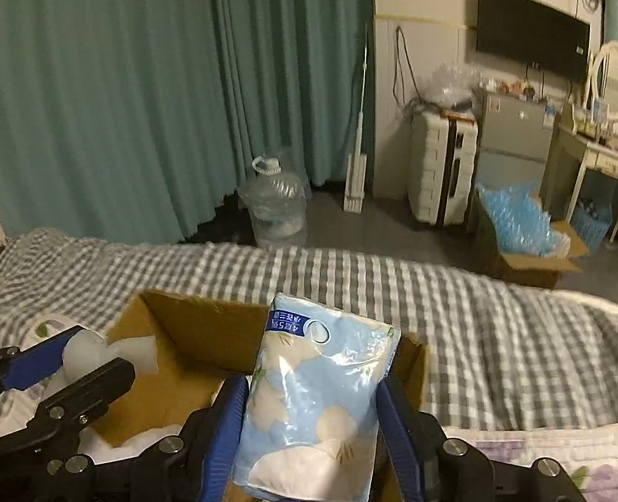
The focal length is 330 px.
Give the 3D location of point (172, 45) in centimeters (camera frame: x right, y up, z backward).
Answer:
(-64.2, 100.5, -126.7)

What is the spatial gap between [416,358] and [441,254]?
146.5 cm

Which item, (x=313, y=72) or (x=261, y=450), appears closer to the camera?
(x=261, y=450)

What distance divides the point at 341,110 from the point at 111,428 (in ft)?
6.389

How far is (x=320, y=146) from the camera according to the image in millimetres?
1987

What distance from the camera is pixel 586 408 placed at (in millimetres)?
207

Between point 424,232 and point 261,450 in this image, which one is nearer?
point 261,450

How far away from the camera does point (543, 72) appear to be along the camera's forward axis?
1315 millimetres

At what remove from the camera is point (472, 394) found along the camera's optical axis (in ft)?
0.832

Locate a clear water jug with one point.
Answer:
(273, 204)

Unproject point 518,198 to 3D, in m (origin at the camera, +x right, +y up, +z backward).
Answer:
(0.871, 0.248, -1.183)

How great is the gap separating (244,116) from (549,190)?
1884 mm

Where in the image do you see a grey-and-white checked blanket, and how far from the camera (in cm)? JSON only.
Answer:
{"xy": [501, 322], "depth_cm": 32.1}

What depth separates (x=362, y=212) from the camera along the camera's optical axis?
1902 millimetres

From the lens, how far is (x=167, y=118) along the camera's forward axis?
4.462 ft

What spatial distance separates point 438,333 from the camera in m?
0.312

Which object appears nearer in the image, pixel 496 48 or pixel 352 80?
pixel 496 48

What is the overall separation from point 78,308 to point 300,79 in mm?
1810

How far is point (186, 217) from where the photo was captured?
161.3 cm
